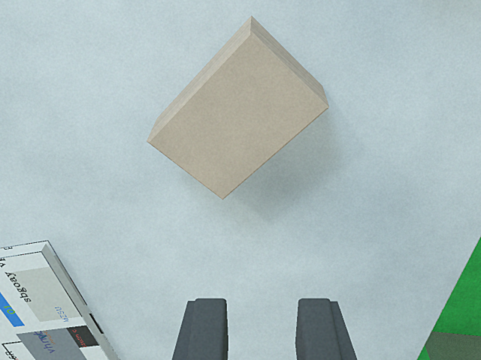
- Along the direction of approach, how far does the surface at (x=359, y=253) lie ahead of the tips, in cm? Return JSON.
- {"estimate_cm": 13.0}
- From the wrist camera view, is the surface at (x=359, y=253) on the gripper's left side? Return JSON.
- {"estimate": false}
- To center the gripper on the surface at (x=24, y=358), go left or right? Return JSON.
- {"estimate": "left"}
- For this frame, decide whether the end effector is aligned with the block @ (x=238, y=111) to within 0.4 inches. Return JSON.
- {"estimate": false}
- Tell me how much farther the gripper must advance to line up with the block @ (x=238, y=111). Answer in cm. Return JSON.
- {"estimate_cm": 10.2}
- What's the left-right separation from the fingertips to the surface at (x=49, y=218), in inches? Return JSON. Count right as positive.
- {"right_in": -5.0}
